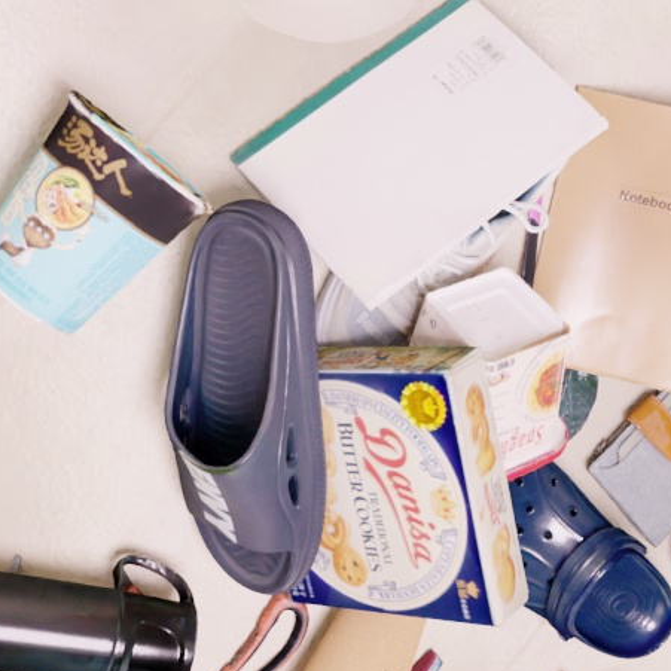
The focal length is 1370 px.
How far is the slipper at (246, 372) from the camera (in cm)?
87.9
